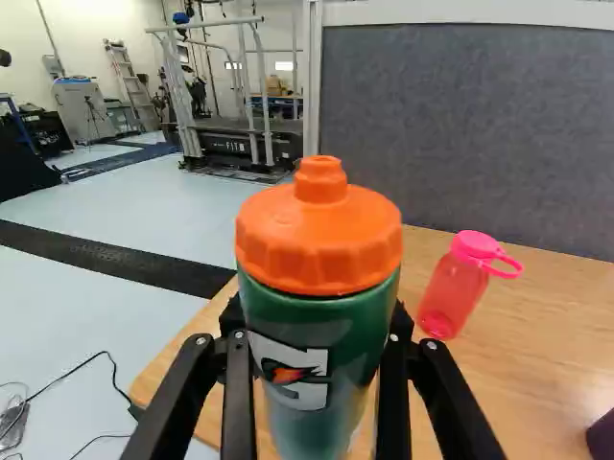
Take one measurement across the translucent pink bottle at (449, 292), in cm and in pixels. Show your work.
Actual size ~ 17.4 cm
Edges: (418, 324), (498, 244)
Size in pixels = sqrt((498 - 418)**2 + (324 - 244)**2) = 113 px
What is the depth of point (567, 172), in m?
0.506
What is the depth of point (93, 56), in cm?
411.0
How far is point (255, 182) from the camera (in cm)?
293.5
